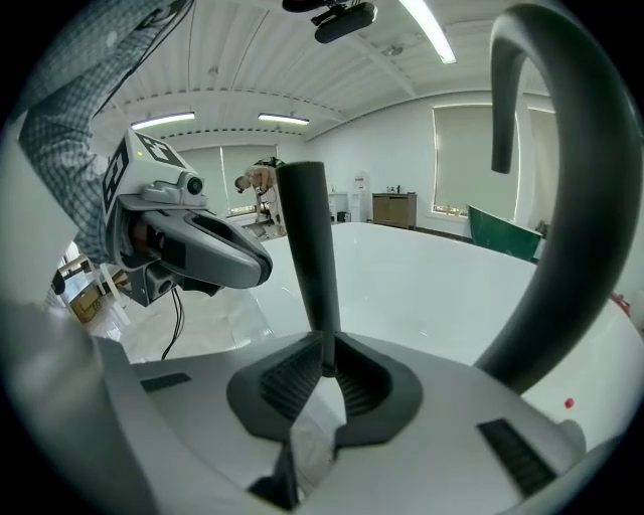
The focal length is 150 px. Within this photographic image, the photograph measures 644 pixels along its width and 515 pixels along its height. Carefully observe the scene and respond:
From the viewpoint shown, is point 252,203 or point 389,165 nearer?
point 389,165

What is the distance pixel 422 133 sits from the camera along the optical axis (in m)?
2.193

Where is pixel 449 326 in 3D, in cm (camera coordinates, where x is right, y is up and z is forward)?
(52.7, -29.9, 49.9)

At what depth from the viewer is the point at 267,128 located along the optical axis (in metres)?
3.422

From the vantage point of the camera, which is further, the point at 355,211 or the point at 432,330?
the point at 355,211

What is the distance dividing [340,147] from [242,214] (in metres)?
3.541

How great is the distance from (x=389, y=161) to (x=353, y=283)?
3380mm

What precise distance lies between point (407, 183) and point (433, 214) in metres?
0.866

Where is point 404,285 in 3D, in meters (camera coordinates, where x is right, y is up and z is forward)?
(0.373, -0.138, 0.662)

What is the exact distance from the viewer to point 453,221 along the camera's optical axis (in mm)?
2332

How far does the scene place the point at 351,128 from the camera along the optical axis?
129.35 inches

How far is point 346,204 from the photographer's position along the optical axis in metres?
4.082

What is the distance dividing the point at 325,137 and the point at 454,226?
4.310 metres

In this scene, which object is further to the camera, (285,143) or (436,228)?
(285,143)

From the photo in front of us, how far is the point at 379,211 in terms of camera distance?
10.301 feet

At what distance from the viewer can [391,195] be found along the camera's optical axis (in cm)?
280.6

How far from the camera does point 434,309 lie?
0.558 meters
